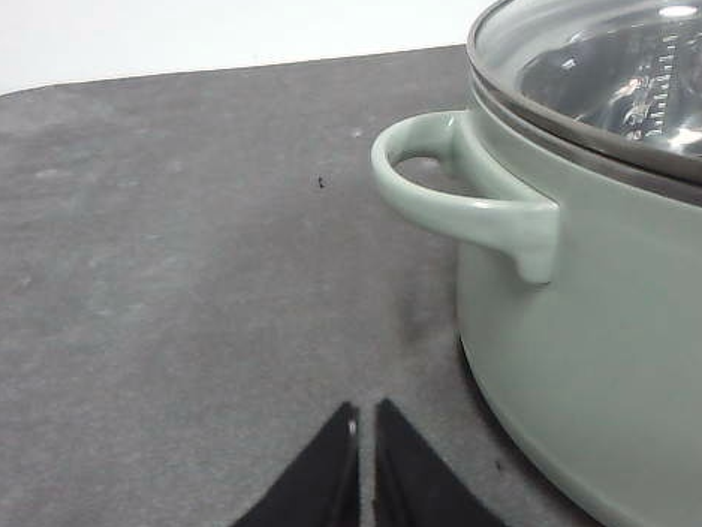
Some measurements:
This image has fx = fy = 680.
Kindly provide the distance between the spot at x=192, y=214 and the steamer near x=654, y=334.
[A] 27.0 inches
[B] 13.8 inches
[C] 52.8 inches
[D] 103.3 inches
B
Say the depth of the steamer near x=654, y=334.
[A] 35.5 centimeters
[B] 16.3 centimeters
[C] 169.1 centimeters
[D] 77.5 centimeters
B
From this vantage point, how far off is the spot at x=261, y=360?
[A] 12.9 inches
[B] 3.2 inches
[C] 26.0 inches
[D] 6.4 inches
A
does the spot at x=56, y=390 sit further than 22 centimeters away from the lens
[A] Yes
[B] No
A
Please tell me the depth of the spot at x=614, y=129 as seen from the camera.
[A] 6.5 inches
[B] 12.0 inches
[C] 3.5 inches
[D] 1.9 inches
B
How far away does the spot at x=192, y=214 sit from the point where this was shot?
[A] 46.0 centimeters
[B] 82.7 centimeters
A
